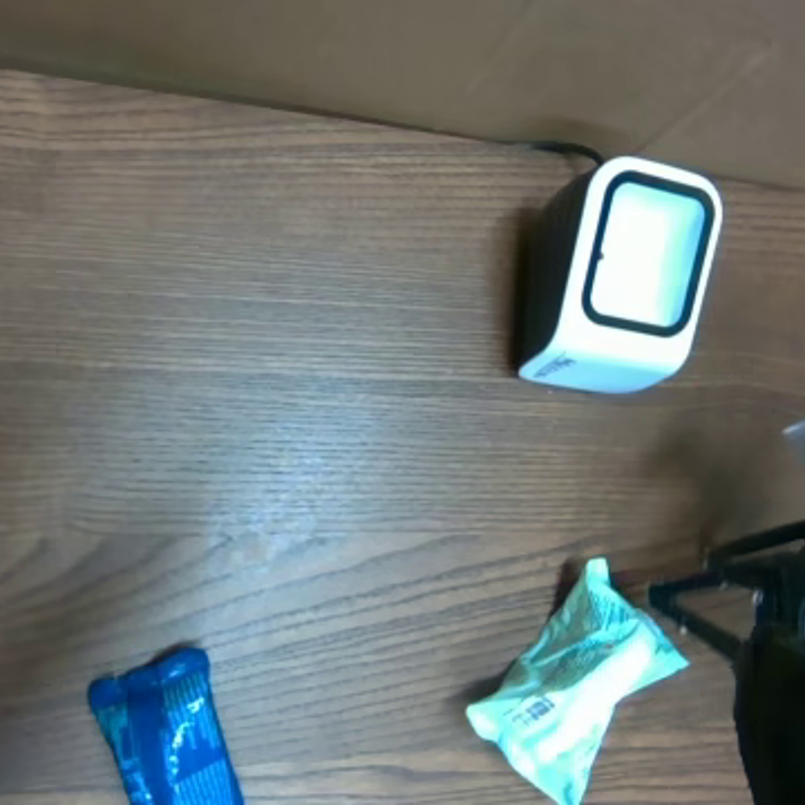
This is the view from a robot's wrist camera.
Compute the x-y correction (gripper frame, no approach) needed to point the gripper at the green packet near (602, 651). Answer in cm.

Shift 14.4 cm right and 23.2 cm down.

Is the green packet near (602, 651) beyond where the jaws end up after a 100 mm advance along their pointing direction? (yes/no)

yes

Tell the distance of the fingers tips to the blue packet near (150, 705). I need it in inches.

The gap is 1.0 in.

